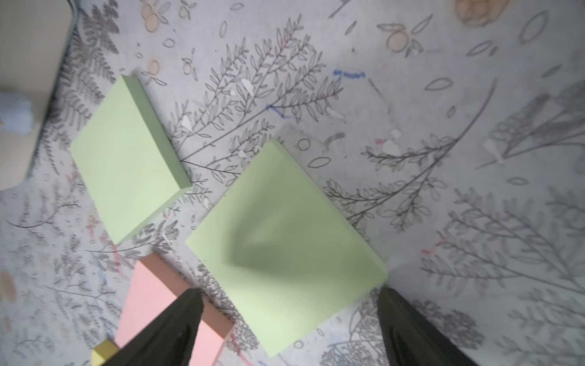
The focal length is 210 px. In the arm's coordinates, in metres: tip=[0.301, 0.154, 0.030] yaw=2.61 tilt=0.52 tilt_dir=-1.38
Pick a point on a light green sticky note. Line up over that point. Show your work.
Light green sticky note: pixel (291, 263)
Where the gripper would land: (298, 287)
Offset right in the picture ≈ -0.004 m
Offset up in the picture ≈ 0.010 m
Picture right, in the arm's axes = (cos(yaw), sin(yaw)) = (cos(2.61), sin(2.61)) = (-0.862, 0.507)
Picture up, in the arm's axes = (-sin(yaw), cos(yaw)) = (-0.507, -0.862)
Move = offset right × picture right + offset up × picture up = -0.004 × (-0.862, 0.507) + 0.010 × (-0.507, -0.862) = (-0.002, -0.011) m
New position = tip + move = (0.301, 0.154) + (-0.002, -0.011) = (0.299, 0.143) m
Distance to move = √((-0.002)² + (-0.011)²) = 0.011 m
Lined up before the move (within 0.02 m)? 0.011 < 0.02, so yes
